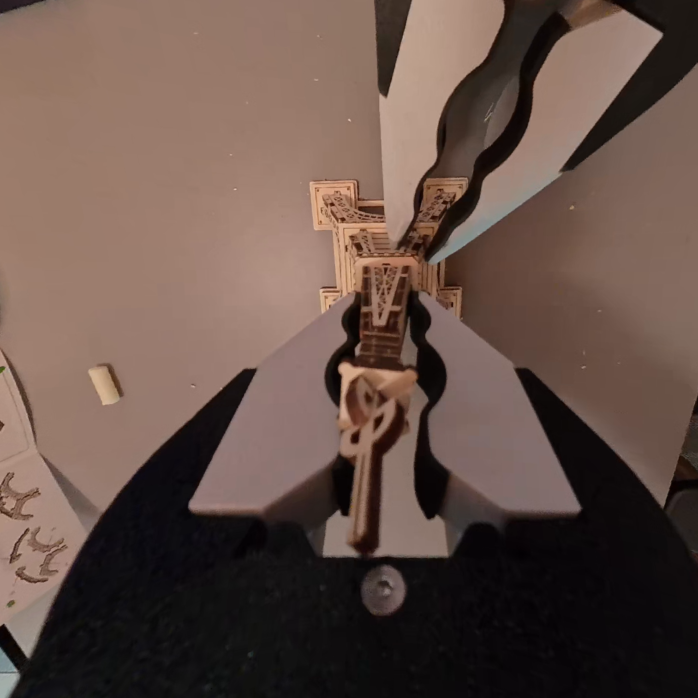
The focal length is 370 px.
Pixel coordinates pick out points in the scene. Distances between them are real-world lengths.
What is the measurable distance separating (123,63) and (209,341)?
0.489 ft

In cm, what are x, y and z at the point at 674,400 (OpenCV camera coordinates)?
(21.6, 3.4, 22.6)

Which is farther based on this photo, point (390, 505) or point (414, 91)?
point (390, 505)

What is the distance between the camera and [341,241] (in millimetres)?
178

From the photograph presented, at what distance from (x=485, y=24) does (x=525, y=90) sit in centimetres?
2.4

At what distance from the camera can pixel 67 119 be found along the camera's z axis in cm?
20.4

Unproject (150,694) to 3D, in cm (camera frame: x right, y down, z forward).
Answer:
(-2.1, 3.8, 4.5)

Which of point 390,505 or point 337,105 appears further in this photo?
point 390,505

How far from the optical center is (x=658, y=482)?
25.3cm

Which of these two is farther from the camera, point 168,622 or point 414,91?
point 414,91

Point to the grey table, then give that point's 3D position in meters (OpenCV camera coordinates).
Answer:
(159, 132), at (-0.097, -0.114, 0.201)

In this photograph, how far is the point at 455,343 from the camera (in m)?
0.102

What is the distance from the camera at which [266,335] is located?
0.797ft

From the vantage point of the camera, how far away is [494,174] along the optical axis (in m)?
0.123

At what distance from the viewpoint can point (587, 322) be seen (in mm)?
212

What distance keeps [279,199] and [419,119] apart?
0.109 metres

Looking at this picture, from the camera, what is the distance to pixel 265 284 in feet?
0.751

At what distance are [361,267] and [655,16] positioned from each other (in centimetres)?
11.0
